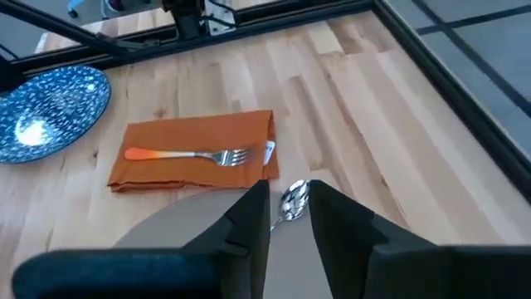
Q1. Give the lateral move that would center the gripper on the spoon bowl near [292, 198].
1. left: 0.02 m
2. right: 0.02 m
A1. 2

Q2. Sideways move to line up with the fork, please.
1. right: 0.11 m
2. left: 0.11 m
A2. 2

